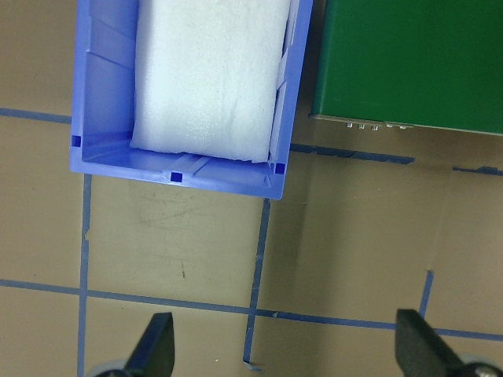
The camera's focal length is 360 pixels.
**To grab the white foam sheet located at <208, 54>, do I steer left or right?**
left

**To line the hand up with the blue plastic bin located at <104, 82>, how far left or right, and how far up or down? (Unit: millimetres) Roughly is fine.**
left 159; up 142

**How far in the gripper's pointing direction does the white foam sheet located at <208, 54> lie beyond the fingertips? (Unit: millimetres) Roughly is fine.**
278

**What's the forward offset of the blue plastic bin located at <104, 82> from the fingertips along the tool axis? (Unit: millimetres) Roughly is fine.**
212

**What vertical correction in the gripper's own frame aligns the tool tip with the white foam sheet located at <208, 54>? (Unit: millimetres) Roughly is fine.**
up 185

